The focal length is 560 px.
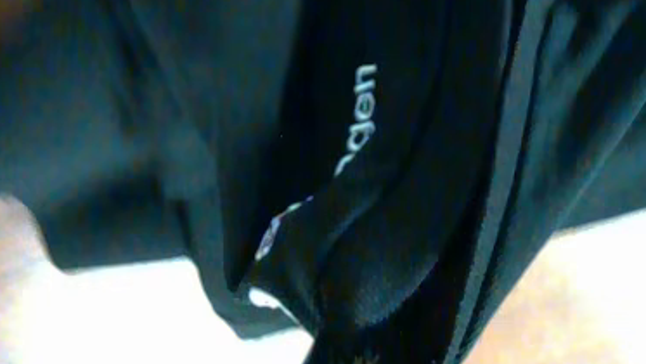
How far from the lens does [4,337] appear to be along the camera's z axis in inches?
11.69

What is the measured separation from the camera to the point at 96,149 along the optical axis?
20.3 cm

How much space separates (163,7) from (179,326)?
17.1cm

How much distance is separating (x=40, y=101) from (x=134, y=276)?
110 millimetres

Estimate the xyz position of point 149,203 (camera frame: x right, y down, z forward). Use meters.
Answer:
(-0.068, 0.008, 0.227)

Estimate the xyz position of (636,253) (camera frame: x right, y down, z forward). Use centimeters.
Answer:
(15.8, 3.6, 27.4)

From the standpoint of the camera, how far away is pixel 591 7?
0.193m

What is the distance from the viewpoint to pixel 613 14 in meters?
0.193

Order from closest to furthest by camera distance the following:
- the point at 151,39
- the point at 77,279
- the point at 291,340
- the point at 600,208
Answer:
1. the point at 151,39
2. the point at 600,208
3. the point at 77,279
4. the point at 291,340

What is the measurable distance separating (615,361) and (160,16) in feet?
0.991

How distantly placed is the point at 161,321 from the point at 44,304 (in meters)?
0.056

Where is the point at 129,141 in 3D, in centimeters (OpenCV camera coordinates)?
(-6.8, -1.5, 20.3)

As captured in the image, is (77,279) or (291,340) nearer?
(77,279)

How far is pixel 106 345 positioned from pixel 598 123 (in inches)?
10.19

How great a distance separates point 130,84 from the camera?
194 millimetres

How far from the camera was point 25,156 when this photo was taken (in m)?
0.199

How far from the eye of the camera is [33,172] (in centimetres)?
20.4

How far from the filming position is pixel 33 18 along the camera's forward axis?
0.196 m

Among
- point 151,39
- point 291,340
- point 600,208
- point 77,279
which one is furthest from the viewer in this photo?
point 291,340

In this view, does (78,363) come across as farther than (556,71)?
Yes

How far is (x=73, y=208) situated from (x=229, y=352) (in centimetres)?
12.3

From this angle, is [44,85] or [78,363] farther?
[78,363]

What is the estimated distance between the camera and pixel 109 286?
279 millimetres
